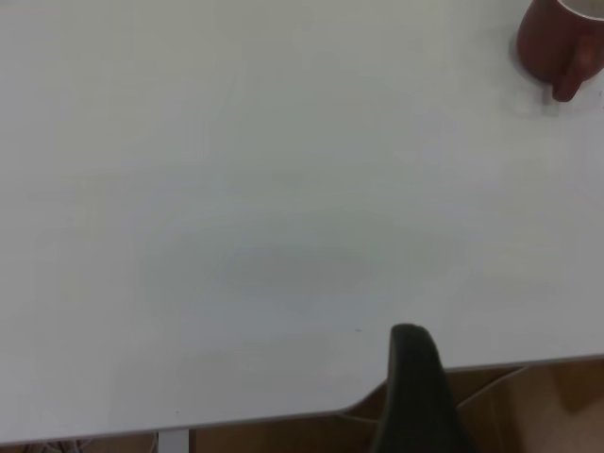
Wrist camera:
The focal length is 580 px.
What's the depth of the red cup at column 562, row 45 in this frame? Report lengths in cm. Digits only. 53.5
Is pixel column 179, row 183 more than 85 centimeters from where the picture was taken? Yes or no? no
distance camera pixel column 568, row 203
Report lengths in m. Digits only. 0.531
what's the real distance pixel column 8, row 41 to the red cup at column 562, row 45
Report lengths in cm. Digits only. 54.6
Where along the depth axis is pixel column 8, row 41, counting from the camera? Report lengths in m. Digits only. 0.603
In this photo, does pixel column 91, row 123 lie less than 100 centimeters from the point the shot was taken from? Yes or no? yes
